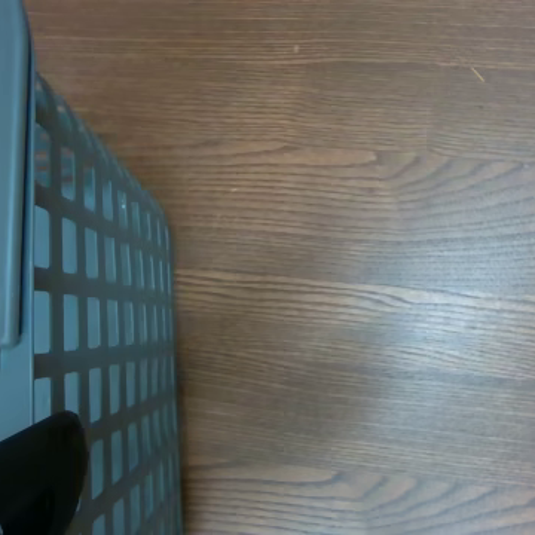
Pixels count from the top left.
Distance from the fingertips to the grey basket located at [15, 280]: 13 cm.
